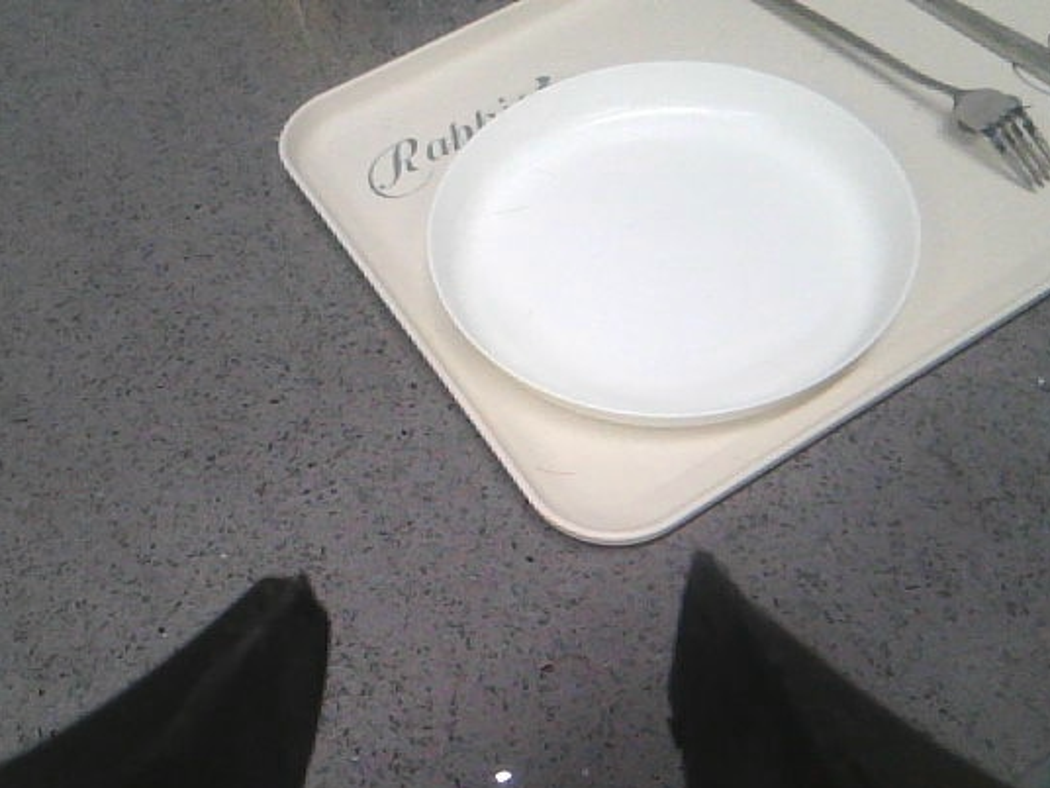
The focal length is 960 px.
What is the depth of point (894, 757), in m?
0.079
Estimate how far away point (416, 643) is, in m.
0.308
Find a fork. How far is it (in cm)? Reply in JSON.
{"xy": [988, 112], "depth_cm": 40.0}
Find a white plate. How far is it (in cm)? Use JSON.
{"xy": [674, 244], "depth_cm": 38.3}
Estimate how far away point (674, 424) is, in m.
0.329
